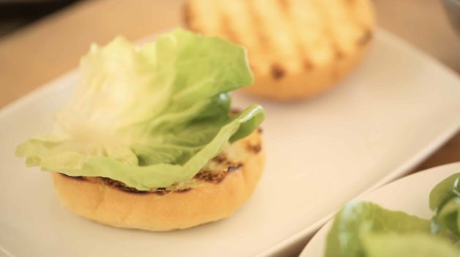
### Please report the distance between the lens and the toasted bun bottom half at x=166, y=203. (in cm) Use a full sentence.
From where the picture was taken, the toasted bun bottom half at x=166, y=203 is about 43.8 centimeters away.

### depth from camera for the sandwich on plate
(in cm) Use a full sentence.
Looking through the camera, the sandwich on plate is about 46.3 centimeters away.

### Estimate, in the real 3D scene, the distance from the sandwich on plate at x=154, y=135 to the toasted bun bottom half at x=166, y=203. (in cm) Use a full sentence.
A straight line from the sandwich on plate at x=154, y=135 to the toasted bun bottom half at x=166, y=203 would be 4.3 centimeters long.

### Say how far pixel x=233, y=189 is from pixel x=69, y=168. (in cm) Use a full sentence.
The 3D distance between pixel x=233, y=189 and pixel x=69, y=168 comes to 8.3 centimeters.

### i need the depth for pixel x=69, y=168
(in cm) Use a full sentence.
Relative to the camera, pixel x=69, y=168 sits at a depth of 43.3 centimeters.

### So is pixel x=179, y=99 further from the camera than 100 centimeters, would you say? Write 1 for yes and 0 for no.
0

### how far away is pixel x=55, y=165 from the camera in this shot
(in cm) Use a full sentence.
In this image, the depth of pixel x=55, y=165 is roughly 43.9 centimeters.

